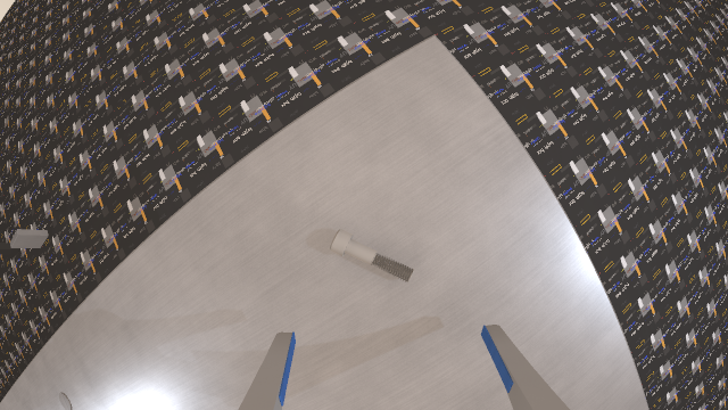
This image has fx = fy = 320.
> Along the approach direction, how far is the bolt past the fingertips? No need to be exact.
around 28 mm
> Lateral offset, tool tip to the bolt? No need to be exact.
left by 10 mm
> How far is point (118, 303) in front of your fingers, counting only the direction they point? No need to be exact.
around 35 mm
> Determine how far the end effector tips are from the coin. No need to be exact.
around 330 mm
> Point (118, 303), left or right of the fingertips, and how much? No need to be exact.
left by 187 mm
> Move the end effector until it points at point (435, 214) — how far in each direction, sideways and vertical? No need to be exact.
right by 26 mm and up by 44 mm
